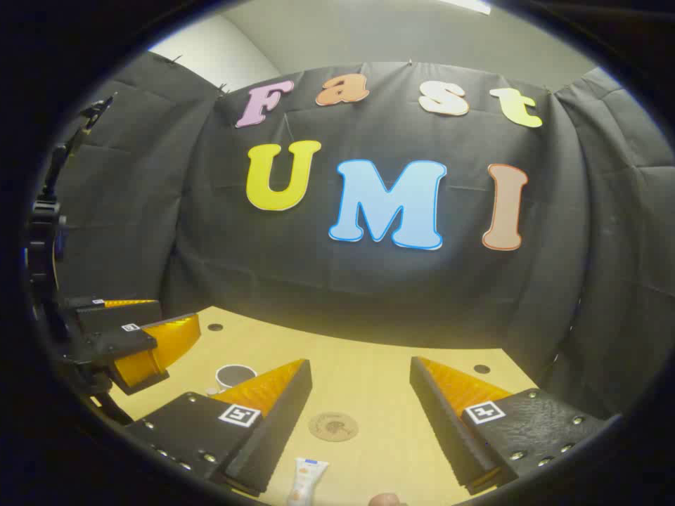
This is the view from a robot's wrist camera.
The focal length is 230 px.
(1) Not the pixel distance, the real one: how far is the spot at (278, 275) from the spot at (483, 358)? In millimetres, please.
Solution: 760 mm
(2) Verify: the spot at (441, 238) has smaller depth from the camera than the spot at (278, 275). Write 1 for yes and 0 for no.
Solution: 1
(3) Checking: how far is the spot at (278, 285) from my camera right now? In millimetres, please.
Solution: 788 mm
